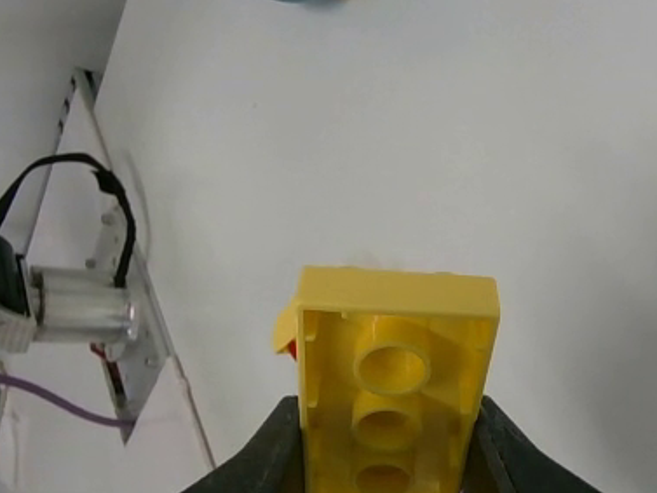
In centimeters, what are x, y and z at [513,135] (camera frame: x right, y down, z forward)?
(8.1, -4.9, 29.8)

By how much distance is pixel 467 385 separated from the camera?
4.44 inches

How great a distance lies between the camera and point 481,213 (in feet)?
1.01

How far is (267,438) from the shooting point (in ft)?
0.37

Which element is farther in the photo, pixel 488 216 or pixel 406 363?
pixel 488 216

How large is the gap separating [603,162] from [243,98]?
0.31 metres

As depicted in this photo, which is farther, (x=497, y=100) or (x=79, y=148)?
(x=79, y=148)

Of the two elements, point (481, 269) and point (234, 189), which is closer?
point (481, 269)

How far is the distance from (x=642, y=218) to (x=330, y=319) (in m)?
0.18

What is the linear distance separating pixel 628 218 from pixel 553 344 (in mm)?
58

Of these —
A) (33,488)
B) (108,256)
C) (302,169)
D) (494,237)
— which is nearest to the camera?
(494,237)

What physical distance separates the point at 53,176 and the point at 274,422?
83.0 cm

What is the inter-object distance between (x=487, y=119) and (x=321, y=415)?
8.80 inches

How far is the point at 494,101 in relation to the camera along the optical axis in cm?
30.9

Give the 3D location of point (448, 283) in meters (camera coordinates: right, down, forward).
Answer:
(0.019, 0.006, 0.108)

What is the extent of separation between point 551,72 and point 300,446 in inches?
8.64

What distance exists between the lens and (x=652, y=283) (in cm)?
23.6

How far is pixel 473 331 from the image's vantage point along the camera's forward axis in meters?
0.11

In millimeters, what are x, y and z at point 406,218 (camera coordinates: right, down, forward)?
(40, -14, 351)

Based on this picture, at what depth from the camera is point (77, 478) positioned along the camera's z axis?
2.442 ft

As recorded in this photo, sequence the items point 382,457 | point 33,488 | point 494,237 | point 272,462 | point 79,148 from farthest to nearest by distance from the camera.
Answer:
1. point 33,488
2. point 79,148
3. point 494,237
4. point 382,457
5. point 272,462

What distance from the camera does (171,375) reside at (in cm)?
56.2

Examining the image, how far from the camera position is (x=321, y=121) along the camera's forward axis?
42.3cm
